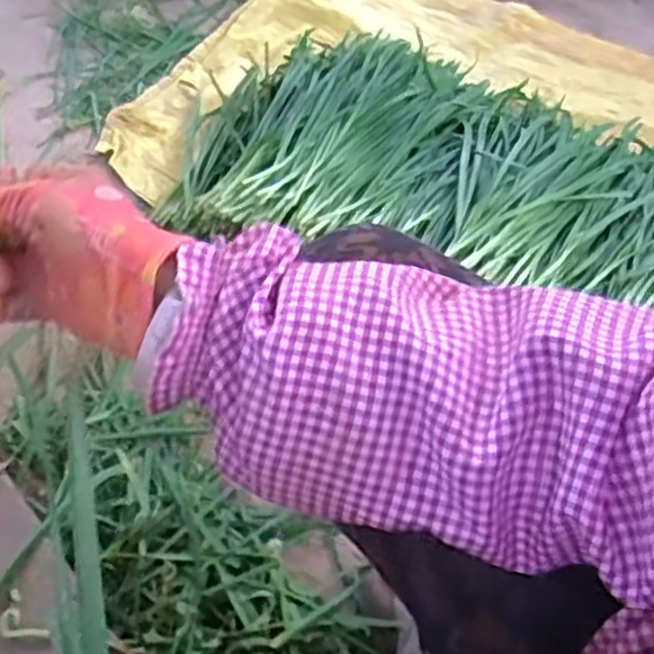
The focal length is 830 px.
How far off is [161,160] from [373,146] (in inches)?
10.82

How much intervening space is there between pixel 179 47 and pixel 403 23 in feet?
1.03

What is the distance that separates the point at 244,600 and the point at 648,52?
35.76 inches

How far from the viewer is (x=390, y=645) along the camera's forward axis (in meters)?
0.68

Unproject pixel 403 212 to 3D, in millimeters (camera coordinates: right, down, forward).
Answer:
(75, -114, 810)

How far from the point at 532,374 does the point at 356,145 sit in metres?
0.55

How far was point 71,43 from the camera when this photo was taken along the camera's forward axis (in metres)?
1.11

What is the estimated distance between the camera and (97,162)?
992 millimetres

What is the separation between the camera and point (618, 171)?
0.85 meters

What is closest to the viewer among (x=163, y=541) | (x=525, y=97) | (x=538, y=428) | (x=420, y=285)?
(x=538, y=428)

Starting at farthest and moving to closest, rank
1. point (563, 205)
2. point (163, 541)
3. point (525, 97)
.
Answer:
point (525, 97)
point (563, 205)
point (163, 541)

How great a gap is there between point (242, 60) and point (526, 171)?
0.42m

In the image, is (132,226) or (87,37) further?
(87,37)

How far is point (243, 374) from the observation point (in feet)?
1.20

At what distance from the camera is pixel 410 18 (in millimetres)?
1146

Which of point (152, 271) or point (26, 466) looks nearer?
point (152, 271)

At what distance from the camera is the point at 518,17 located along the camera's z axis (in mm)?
1163

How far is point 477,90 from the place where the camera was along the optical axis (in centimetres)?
97.4

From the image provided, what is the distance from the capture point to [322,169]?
834 mm

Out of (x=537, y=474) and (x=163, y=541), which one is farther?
(x=163, y=541)

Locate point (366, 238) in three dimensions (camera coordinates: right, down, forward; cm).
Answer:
(2.2, -4.9, 45.3)

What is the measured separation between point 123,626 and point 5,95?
70.3 cm

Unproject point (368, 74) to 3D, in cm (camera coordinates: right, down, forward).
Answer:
(4.9, -29.4, 94.5)
